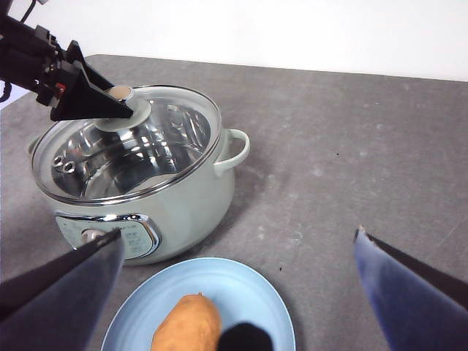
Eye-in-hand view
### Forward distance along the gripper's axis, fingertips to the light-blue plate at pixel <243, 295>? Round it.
Roughly 20 cm

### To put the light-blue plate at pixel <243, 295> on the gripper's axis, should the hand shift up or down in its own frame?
Down

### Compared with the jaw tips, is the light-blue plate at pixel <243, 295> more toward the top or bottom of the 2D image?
Bottom

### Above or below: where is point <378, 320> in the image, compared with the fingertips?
Below

